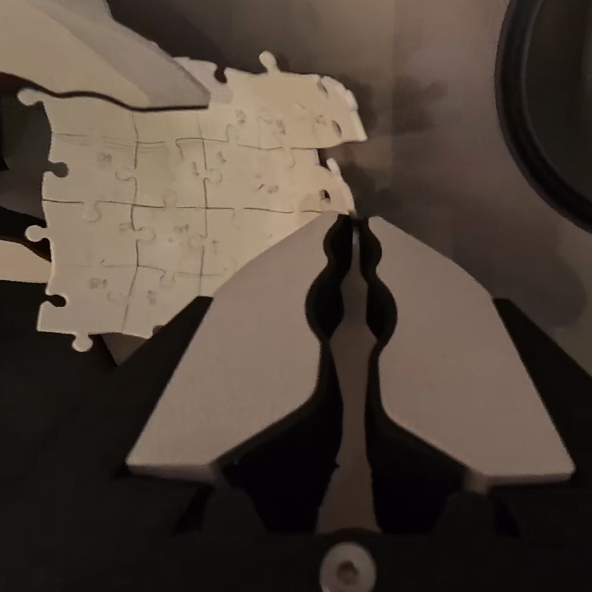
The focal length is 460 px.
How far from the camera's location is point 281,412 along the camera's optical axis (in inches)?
2.88

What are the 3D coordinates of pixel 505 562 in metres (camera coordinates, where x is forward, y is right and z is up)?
(0.050, 0.023, -0.029)

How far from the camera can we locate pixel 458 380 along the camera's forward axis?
0.07m

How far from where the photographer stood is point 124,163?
0.553ft

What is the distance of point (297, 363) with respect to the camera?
81mm

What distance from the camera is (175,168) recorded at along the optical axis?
17.1 centimetres

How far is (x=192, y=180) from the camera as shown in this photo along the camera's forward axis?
0.17m

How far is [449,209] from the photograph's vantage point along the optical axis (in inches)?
5.45

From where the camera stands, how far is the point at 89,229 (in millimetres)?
172

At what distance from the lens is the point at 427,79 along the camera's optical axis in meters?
0.13
